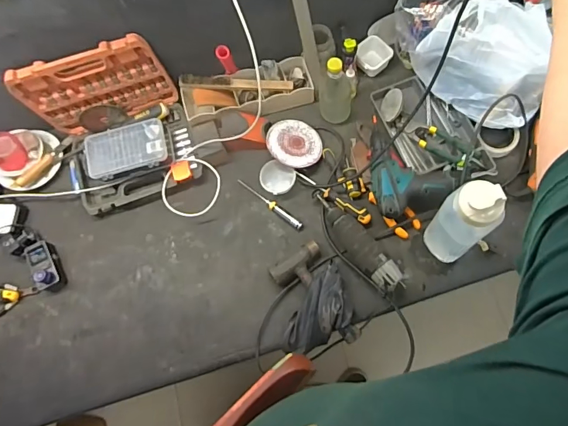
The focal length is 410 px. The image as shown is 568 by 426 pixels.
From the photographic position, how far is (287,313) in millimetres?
820

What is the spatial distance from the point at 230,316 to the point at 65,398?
13.10 inches

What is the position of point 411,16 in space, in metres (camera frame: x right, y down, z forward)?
(0.262, -0.401, 0.807)

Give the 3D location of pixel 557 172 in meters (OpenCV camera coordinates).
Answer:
(0.173, -0.025, 0.239)

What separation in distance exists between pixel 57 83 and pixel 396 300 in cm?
74.9

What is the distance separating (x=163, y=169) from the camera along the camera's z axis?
898 millimetres

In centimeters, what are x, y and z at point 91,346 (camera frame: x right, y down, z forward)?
(-36.5, 25.9, 87.0)

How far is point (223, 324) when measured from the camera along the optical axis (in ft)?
2.770

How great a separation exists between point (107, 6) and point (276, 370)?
64.6cm

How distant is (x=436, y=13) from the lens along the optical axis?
2.533ft

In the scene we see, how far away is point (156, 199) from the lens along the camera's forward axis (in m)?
0.897

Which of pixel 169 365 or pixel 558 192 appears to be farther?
pixel 169 365

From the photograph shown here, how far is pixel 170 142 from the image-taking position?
894 mm

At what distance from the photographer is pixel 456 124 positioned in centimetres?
88.1

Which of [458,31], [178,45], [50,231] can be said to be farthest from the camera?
[50,231]

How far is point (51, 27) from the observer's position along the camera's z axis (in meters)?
0.760

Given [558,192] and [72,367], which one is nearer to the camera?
[558,192]

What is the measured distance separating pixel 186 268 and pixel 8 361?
0.368 m

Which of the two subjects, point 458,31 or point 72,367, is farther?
point 72,367

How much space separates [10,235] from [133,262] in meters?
0.243

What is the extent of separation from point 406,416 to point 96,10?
2.537 ft

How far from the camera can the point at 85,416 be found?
1.508m

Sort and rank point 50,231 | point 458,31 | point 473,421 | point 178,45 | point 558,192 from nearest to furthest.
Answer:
point 473,421 → point 558,192 → point 458,31 → point 178,45 → point 50,231
